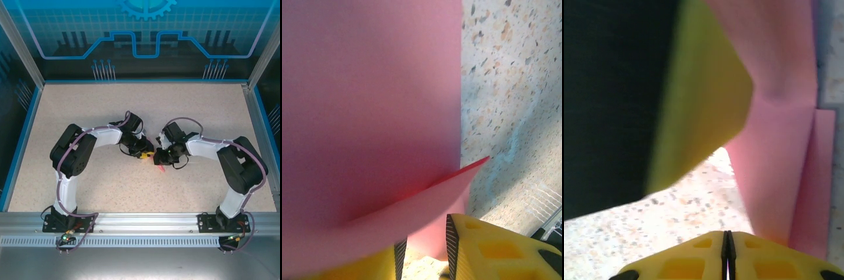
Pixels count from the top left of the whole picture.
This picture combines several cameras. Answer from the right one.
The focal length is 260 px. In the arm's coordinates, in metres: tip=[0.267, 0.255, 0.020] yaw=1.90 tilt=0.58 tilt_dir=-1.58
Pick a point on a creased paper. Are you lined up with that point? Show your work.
Creased paper: pixel (782, 152)
Spot straight below the gripper: (747, 223)
Offset right in the image ≈ 0.014 m
Offset up in the image ≈ 0.033 m
Image right, in the arm's axes = (cos(yaw), sin(yaw)) = (cos(1.90), sin(1.90)) = (-0.323, 0.946)
Image up, in the arm's axes = (-sin(yaw), cos(yaw)) = (-0.946, -0.323)
Move = offset right × image right + offset up × image up = 0.014 × (-0.323, 0.946) + 0.033 × (-0.946, -0.323) = (-0.036, 0.003) m
Target = tip + move = (0.267, 0.255) + (-0.036, 0.003) = (0.231, 0.258) m
Distance to move = √((-0.036)² + 0.003²) = 0.036 m
Lined up (within 0.02 m)? 0.036 ≥ 0.02, so no
